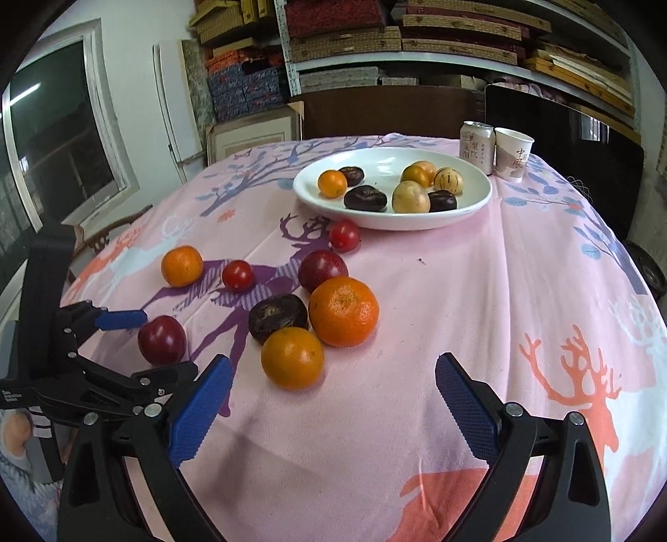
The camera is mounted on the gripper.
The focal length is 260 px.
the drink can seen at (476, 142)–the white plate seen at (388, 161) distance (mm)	157
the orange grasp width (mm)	37
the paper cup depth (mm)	301
